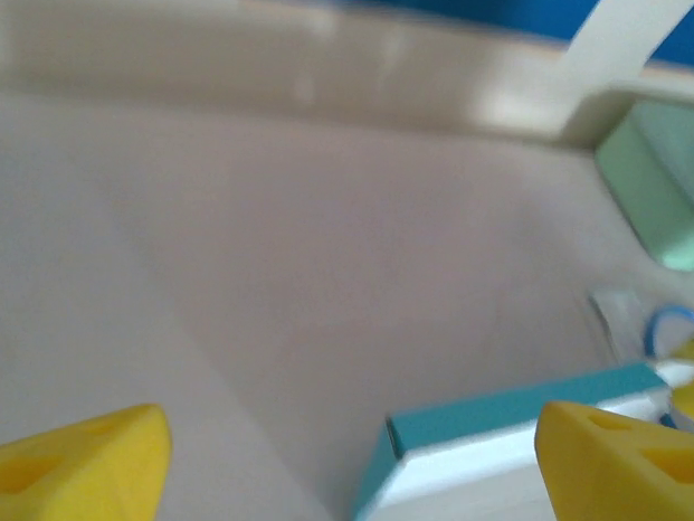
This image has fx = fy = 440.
Measured from the camera, the closer of the spot at pixel column 573, row 91 and the spot at pixel column 31, row 348 is the spot at pixel column 31, row 348.
Measured from the camera, the closer of the spot at pixel column 504, row 438 and the spot at pixel column 315, row 179 is the spot at pixel column 504, row 438.
Measured from the camera, the closer of the spot at pixel column 412, row 287 and the spot at pixel column 535, row 473 is the spot at pixel column 535, row 473.
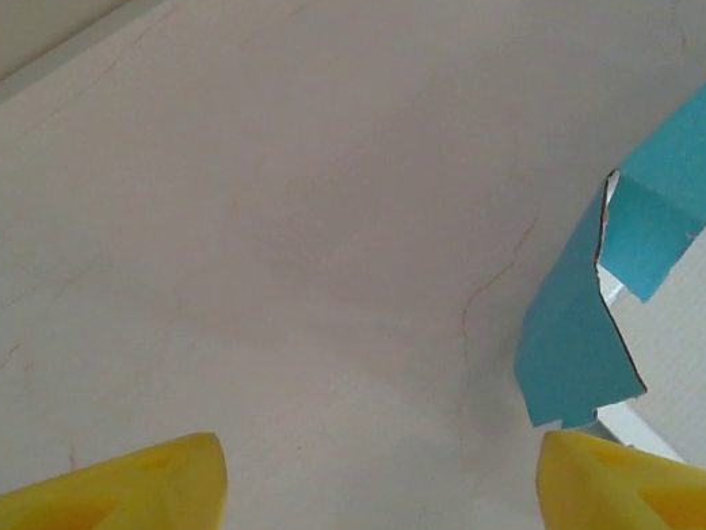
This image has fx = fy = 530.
Measured from the camera, the closer of the spot at pixel column 189, row 56 and the spot at pixel column 476, row 262 is the spot at pixel column 476, row 262.
Measured from the camera, the closer of the spot at pixel column 664, row 527 and the spot at pixel column 310, row 429 is the spot at pixel column 664, row 527.
Measured from the camera, the closer of the spot at pixel column 241, row 456 and the spot at pixel column 455, row 102 is the spot at pixel column 241, row 456.
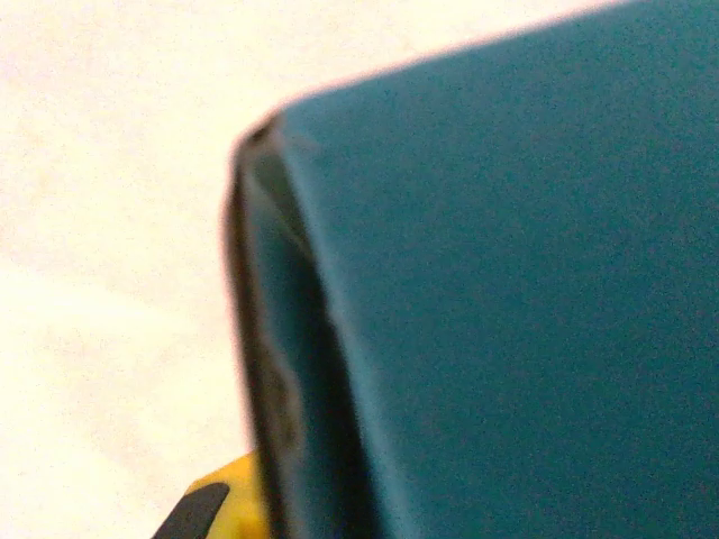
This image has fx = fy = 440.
Measured from the camera, the closer of the spot at pixel column 62, row 380 and the spot at pixel column 491, row 34 is the spot at pixel column 62, row 380.
Measured from the camera, the closer of the spot at pixel column 89, row 44 and the spot at pixel column 253, row 436 is the spot at pixel column 253, row 436.
